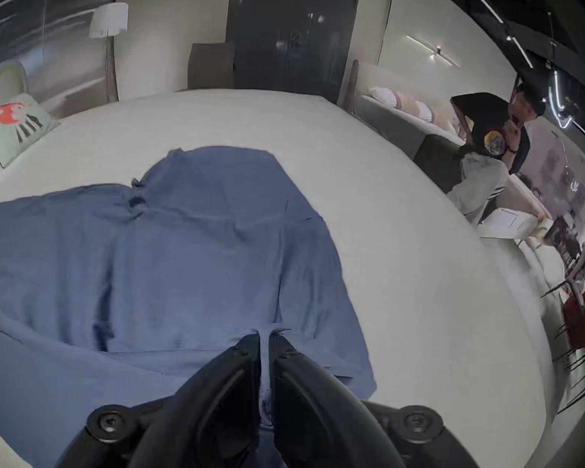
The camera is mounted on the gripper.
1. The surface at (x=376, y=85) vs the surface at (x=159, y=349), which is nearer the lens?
The surface at (x=159, y=349).
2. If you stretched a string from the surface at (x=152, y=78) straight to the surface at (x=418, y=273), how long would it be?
Roughly 284.9 centimeters.
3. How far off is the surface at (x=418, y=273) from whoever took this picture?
Roughly 20.6 centimeters.
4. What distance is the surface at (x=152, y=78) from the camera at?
Roughly 160.9 centimeters.
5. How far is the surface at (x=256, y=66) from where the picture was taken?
Roughly 193.3 centimeters.
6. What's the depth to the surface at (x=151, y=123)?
Roughly 40.7 centimeters.
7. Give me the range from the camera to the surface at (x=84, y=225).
Roughly 15.6 centimeters.
